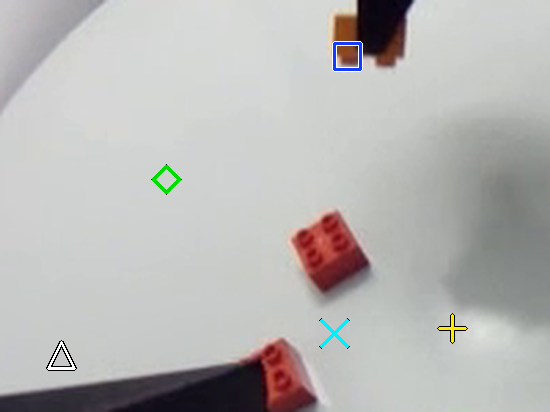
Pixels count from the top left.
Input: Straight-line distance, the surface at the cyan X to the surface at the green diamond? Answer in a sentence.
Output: The distance separating the surface at the cyan X and the surface at the green diamond is roughly 21.0cm.
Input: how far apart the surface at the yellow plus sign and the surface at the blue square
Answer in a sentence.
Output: The distance from the surface at the yellow plus sign to the surface at the blue square is 13.9cm.
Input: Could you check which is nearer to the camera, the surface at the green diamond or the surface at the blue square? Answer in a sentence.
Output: Of the surface at the green diamond and the surface at the blue square, the lower depth value goes to the surface at the blue square.
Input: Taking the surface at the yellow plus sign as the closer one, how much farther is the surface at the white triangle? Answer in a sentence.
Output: The depth gap between the surface at the yellow plus sign and the farther surface at the white triangle is 12.2cm.
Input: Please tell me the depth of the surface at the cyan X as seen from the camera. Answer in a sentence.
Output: The camera sees the surface at the cyan X at a depth of 32.1cm.
